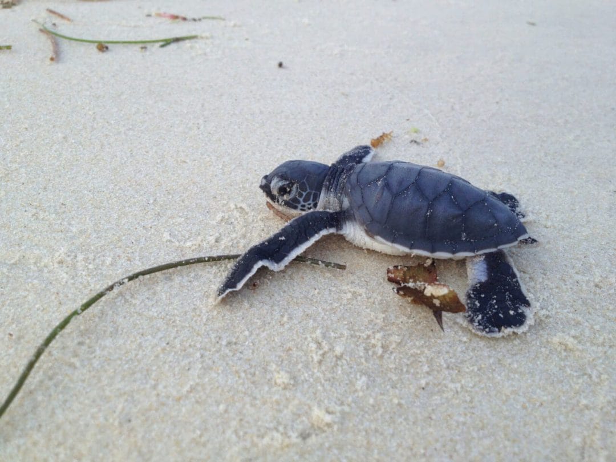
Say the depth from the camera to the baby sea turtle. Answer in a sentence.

Seen from the camera, the baby sea turtle lies at a depth of 143 mm.

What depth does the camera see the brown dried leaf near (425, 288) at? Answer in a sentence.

The brown dried leaf near (425, 288) sits 133 mm from the camera.

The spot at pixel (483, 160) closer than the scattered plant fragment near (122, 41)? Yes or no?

yes

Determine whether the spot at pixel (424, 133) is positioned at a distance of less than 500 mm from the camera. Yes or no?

yes

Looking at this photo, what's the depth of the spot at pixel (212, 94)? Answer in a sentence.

The distance between the lens and the spot at pixel (212, 94) is 210 mm.

